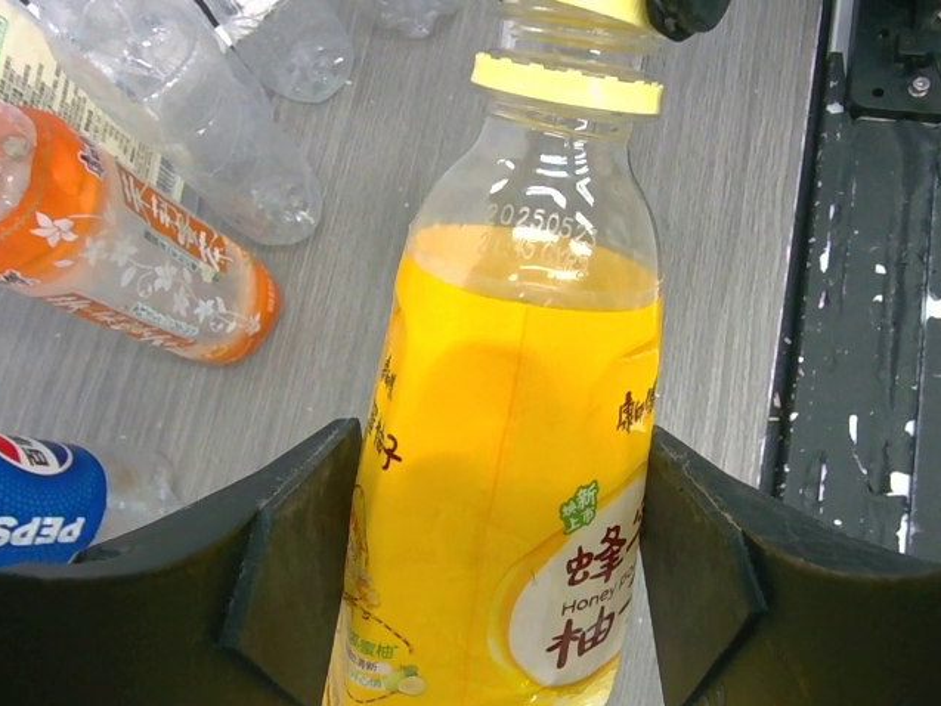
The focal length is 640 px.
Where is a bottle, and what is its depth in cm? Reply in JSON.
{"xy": [31, 210], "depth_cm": 22.2}
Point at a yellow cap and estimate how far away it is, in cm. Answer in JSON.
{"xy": [566, 87], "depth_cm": 9.0}
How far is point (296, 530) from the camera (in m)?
0.098
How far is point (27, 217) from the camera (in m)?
0.222
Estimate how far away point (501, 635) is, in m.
0.115
